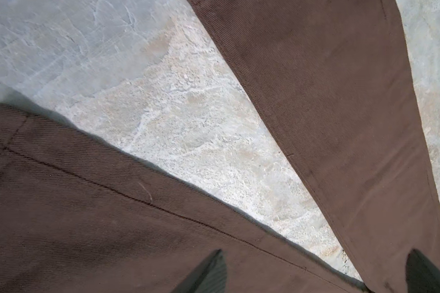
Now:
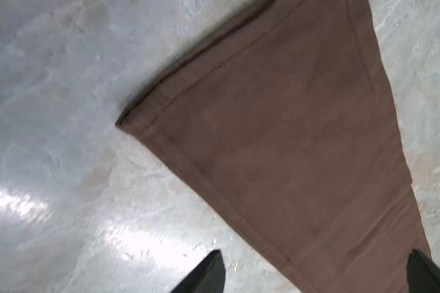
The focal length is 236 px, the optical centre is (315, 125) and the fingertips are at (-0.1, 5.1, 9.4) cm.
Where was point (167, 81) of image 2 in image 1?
out of view
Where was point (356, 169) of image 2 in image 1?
[370, 94]
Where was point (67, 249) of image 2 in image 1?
[135, 106]
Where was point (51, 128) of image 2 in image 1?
out of view
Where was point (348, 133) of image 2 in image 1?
[363, 54]
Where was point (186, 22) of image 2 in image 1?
out of view
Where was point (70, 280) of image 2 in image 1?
[134, 137]
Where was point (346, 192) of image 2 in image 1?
[362, 115]
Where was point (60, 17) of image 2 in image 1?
out of view
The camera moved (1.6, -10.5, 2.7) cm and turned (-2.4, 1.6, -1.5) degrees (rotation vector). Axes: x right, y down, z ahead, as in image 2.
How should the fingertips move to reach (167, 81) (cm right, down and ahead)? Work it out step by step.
Same point in image 1: out of view, so can't triangulate
Depth ~ 15.6 cm
Right of the camera ~ -9.8 cm
Down from the camera ~ -2.7 cm
Offset = (right, down, depth) - fingertips = (-9.8, -2.7, 15.6) - (-0.1, 5.1, 9.4) = (-9.7, -7.8, 6.2) cm
Between the fingers? no
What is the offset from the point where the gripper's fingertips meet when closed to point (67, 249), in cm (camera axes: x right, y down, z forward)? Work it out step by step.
Same point in image 1: (135, 106)
Lens distortion: small
Corrected for the turn = (135, 106) rotated by (2.4, -1.6, 1.5) degrees = (124, 91)
Parallax in y = 91 - 249 = -158 px
Pixels from centre = 91 - 125 = -34 px
Depth = (focal length * move down - pixels from centre * move ahead) / parallax = (236 * (-10.5) - (-34) * 2.7) / (-158) = (-2478 - (-91.8)) / (-158) = -2386.2 / (-158) = 15.1 cm
Right of the camera ~ -15.9 cm
Down from the camera ~ 7.5 cm
Offset = (right, down, depth) - fingertips = (-15.9, 7.5, 15.1) - (-0.1, 5.1, 9.4) = (-15.8, 2.4, 5.7) cm
Between the fingers? no
